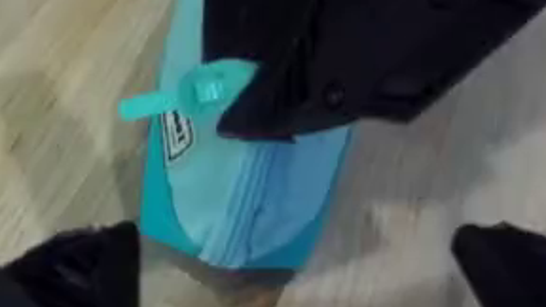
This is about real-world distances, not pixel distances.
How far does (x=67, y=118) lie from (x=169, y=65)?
6.4 centimetres

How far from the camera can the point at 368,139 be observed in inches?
14.56

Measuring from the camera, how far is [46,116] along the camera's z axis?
0.336m

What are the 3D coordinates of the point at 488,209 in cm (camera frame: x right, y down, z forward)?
(10.2, 2.8, 36.1)

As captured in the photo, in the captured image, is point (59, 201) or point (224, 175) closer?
point (224, 175)

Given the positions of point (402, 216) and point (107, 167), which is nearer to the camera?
point (107, 167)

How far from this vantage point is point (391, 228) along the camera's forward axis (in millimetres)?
342

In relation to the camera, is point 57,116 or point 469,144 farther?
point 469,144

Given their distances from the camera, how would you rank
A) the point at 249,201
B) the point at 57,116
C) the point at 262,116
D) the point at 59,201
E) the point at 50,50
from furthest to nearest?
the point at 50,50 > the point at 57,116 > the point at 59,201 > the point at 249,201 > the point at 262,116

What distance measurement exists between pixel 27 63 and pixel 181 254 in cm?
13.5

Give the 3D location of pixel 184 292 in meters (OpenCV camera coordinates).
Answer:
(-0.039, 0.061, 0.300)

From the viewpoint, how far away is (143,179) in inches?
12.90

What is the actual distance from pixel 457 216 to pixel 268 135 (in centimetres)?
16.2

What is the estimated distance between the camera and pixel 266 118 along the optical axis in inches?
8.47

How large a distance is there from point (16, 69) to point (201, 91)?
15.8 cm

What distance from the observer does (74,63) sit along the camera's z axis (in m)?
0.358

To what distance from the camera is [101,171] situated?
1.067 feet

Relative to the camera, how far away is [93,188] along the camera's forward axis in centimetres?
31.9

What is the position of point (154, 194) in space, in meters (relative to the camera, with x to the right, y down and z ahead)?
(-0.052, 0.018, 0.301)

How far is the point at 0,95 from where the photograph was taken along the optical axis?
33.6 cm

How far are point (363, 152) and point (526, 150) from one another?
87 millimetres

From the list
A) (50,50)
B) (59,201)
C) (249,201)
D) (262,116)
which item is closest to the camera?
(262,116)

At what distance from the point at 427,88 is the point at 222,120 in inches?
2.88
